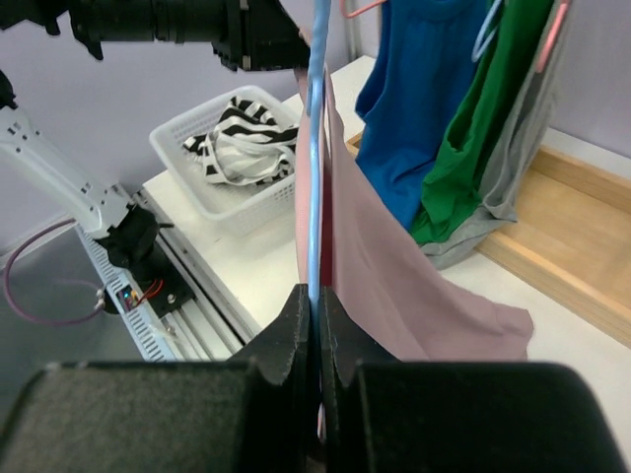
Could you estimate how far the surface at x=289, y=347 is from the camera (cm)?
8.5
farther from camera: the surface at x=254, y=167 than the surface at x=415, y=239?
yes
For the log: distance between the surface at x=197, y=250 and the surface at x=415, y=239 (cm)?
39.8
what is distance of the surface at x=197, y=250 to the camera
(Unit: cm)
72.5
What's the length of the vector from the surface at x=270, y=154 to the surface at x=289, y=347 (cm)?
64.9
